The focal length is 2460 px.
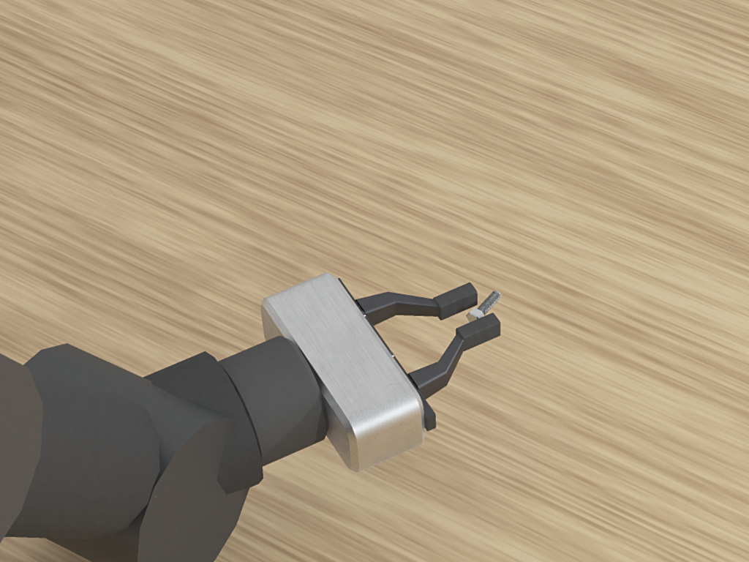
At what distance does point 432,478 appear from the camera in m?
1.424

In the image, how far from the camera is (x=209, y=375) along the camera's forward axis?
1318 millimetres

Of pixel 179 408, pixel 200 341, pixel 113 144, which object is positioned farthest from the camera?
pixel 113 144

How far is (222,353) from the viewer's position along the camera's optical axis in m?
1.514

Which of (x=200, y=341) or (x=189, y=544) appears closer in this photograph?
(x=189, y=544)

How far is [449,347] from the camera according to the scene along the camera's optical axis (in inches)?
53.80

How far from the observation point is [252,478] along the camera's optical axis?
132.8 cm

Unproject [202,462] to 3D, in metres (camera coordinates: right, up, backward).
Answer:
(-0.091, -0.095, -1.292)

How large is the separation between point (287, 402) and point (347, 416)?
3.4 centimetres

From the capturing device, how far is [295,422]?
132.9 centimetres

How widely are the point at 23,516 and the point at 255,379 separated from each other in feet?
0.886

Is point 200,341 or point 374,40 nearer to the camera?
point 200,341

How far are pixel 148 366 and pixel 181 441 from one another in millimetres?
240

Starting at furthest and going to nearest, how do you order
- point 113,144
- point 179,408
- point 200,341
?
point 113,144 > point 200,341 > point 179,408

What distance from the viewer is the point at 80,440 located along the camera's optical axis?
1116mm

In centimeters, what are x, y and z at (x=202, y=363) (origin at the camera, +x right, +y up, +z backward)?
(-9.3, -4.4, -132.7)

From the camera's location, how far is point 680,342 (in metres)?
1.519

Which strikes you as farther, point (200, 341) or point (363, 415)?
point (200, 341)

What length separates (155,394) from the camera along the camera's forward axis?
130.5 centimetres

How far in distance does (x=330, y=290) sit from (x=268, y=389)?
0.271ft

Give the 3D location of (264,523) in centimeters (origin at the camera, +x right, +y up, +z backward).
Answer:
(-6.3, -13.8, -139.6)

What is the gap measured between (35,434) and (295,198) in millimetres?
715

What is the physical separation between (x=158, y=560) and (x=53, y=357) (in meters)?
0.126
